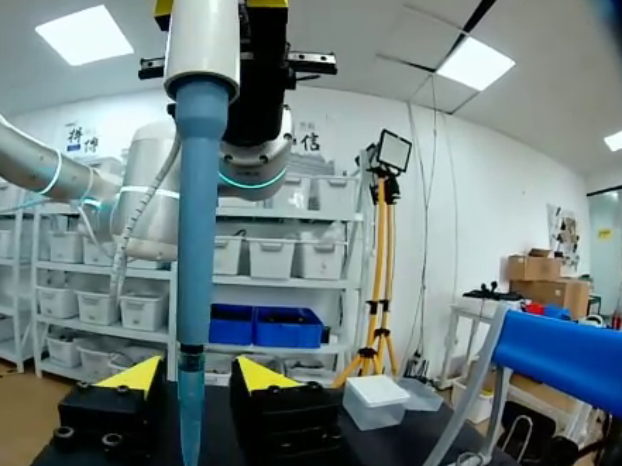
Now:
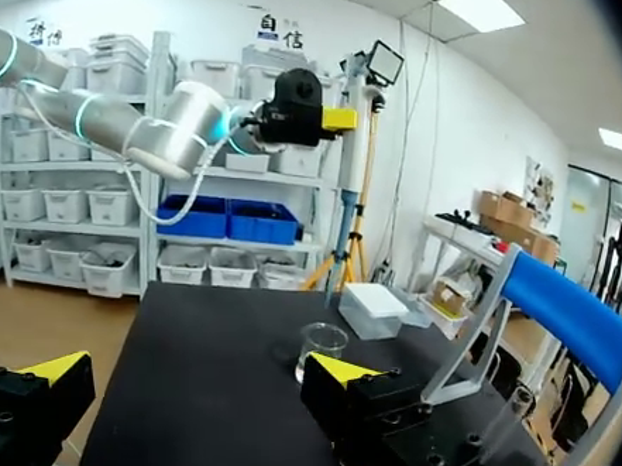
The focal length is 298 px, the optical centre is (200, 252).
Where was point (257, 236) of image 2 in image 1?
[283, 341]
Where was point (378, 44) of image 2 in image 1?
[384, 133]
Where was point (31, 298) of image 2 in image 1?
[58, 389]
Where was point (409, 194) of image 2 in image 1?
[435, 279]
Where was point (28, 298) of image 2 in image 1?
[55, 389]
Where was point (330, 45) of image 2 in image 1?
[345, 143]
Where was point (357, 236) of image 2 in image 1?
[384, 332]
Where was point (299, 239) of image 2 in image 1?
[326, 341]
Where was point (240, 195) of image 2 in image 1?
[268, 302]
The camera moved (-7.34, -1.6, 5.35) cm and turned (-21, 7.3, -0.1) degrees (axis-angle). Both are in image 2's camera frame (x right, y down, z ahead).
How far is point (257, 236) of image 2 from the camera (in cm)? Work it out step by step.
Same point in image 1: (283, 341)
Lens distortion: too large to triangulate
Depth ≈ 174.2 cm
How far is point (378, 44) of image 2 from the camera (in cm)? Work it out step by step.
Same point in image 1: (384, 133)
Lens distortion: too large to triangulate
Depth ≈ 107.6 cm
